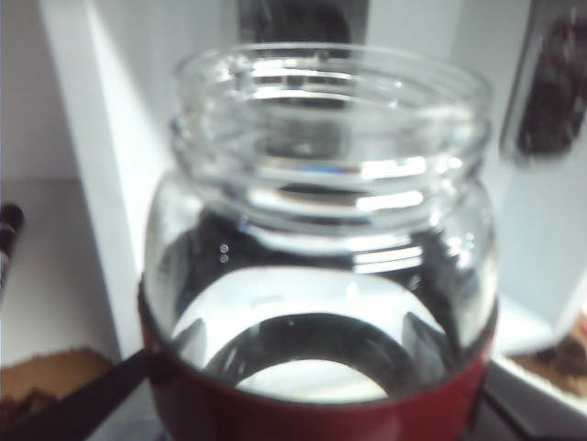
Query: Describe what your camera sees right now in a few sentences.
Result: An open, clear container with a threaded rim fills the middle of the view, with a red band around its lower part. Behind it are blurry white panels with dark patches, and there are brown areas near the lower corners. Dark shapes, probably gripper fingers, reach in from the bottom on both sides.
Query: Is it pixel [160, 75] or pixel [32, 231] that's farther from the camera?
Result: pixel [32, 231]
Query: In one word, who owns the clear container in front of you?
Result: Unknown
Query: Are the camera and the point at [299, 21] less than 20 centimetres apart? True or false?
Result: true
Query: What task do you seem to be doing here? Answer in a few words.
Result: Gripping a clear, open container
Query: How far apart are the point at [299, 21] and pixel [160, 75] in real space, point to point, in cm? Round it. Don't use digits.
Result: five centimetres
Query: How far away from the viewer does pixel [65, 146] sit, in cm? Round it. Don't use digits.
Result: forty-one centimetres
